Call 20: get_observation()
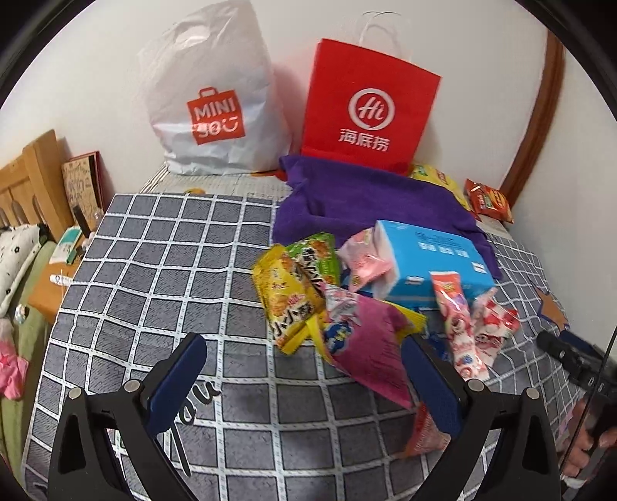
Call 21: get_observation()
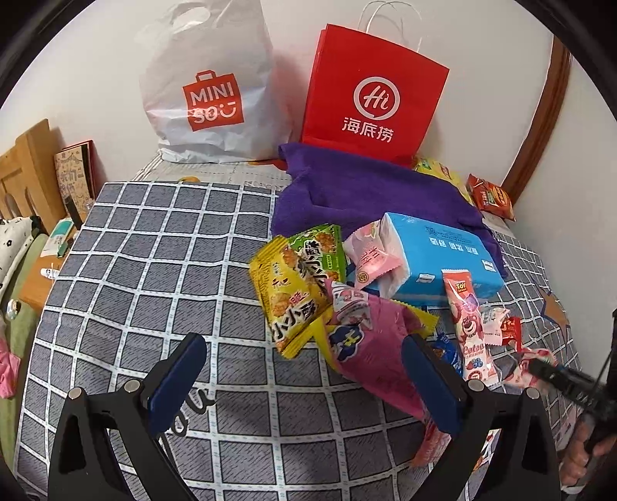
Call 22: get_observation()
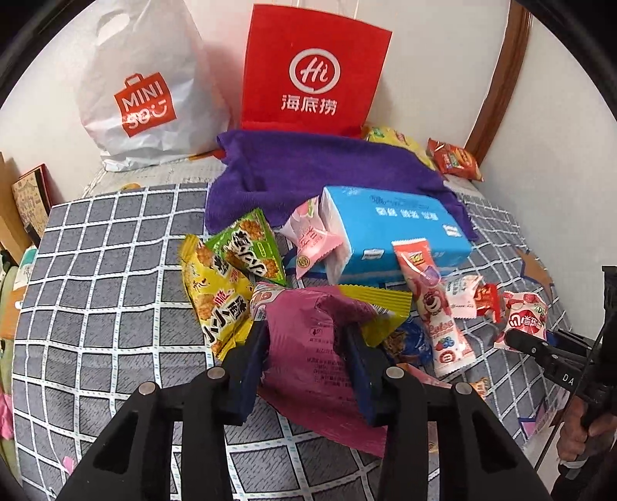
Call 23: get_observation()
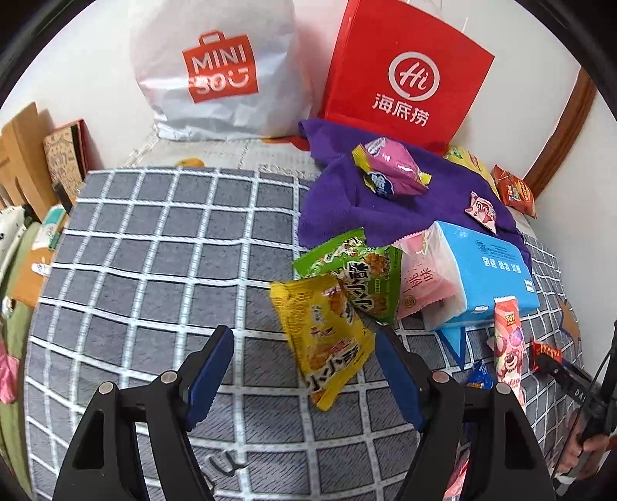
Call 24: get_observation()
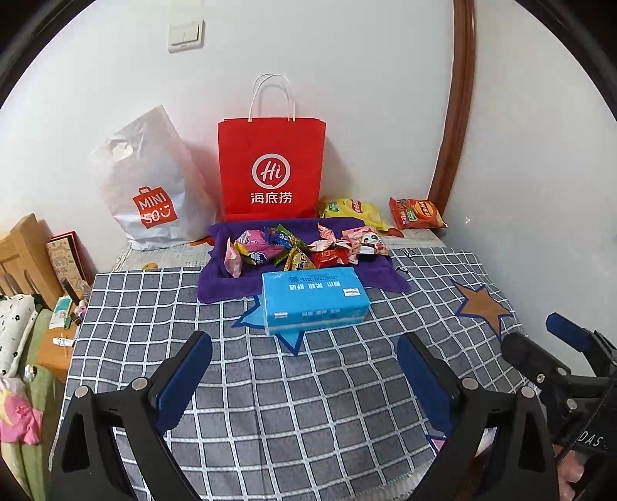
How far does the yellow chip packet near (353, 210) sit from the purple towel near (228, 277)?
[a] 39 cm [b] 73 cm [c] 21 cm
a
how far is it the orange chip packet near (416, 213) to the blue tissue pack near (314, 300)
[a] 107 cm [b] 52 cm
b
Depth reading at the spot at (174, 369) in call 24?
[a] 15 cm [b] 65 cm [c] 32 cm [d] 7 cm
d
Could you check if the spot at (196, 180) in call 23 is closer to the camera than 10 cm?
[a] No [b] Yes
a
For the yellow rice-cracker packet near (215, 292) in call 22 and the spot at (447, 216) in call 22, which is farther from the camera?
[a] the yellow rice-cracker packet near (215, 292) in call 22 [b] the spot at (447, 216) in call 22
b
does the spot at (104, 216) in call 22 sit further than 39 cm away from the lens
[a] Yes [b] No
b
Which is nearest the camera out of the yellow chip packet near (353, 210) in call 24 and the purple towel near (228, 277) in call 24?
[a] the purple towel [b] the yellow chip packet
a
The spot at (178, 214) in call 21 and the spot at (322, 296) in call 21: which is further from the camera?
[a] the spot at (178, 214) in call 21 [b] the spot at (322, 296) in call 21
a
